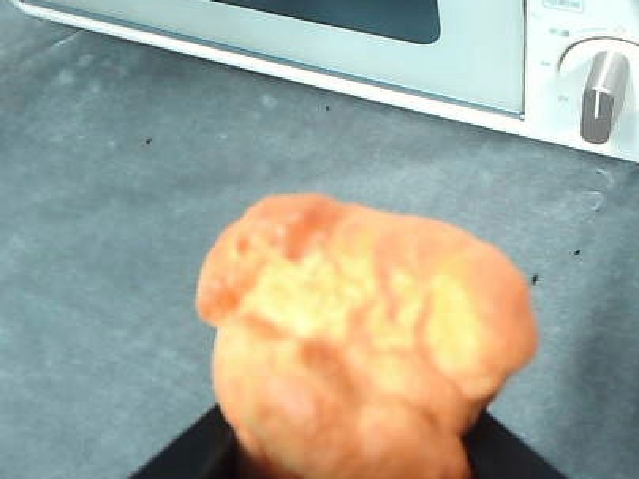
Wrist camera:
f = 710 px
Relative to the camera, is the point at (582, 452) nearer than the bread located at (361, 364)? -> no
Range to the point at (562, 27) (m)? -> 0.24 m
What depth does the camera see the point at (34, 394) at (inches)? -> 13 in
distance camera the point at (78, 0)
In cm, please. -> 39 cm
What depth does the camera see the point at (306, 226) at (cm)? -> 10 cm
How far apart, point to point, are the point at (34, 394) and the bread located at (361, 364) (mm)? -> 280 mm
